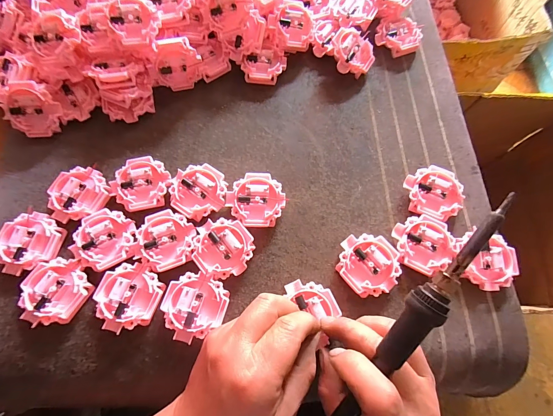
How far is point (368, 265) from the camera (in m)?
0.247
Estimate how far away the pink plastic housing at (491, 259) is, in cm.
25.7
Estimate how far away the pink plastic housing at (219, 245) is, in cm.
25.7
